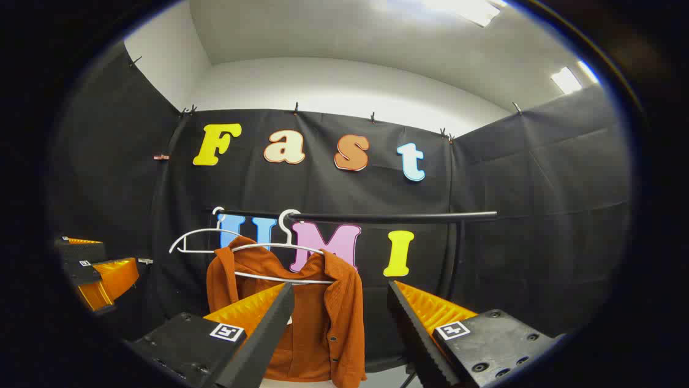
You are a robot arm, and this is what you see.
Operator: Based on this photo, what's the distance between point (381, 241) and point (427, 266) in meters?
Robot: 0.358 metres.
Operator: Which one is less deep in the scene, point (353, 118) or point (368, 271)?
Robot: Point (368, 271).
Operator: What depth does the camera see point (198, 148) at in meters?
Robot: 0.913 metres.
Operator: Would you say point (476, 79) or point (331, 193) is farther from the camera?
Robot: Point (476, 79).
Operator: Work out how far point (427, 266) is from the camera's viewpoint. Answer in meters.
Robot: 1.015 metres.
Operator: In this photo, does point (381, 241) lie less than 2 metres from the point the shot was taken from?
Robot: Yep.
